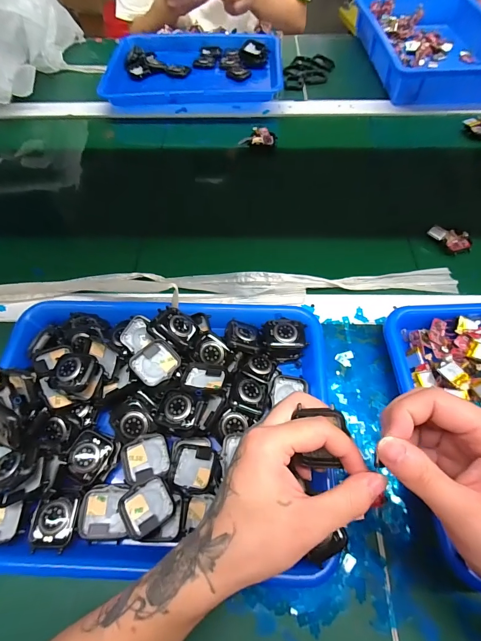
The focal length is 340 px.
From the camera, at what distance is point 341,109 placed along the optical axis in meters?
0.611

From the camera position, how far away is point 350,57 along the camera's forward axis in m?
0.695

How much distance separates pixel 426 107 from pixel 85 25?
209.3 cm

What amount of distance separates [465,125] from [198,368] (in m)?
0.616

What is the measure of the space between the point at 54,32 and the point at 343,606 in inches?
39.60

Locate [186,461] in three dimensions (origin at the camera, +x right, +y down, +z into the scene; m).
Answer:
(-0.050, 0.130, 0.309)

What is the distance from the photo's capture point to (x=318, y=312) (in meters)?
0.403

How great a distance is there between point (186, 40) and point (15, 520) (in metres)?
0.837

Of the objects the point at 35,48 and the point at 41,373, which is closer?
the point at 41,373

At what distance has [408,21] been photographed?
74.2 centimetres

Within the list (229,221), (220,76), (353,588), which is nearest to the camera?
(353,588)

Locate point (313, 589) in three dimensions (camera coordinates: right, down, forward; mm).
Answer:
(60, 222, 276)

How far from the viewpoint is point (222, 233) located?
1.436 meters

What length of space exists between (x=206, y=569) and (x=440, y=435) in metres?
0.171

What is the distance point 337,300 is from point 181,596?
1.056 feet

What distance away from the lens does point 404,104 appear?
602mm

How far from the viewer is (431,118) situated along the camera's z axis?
0.589m

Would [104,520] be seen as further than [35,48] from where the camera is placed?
No

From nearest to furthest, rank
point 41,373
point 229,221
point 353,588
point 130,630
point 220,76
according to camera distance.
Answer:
point 130,630 → point 353,588 → point 41,373 → point 220,76 → point 229,221

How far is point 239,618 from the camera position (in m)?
0.269

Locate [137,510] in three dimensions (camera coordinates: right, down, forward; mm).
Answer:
(-88, 162, 286)

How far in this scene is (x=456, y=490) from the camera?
18.4cm

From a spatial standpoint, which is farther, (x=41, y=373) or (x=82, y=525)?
(x=41, y=373)
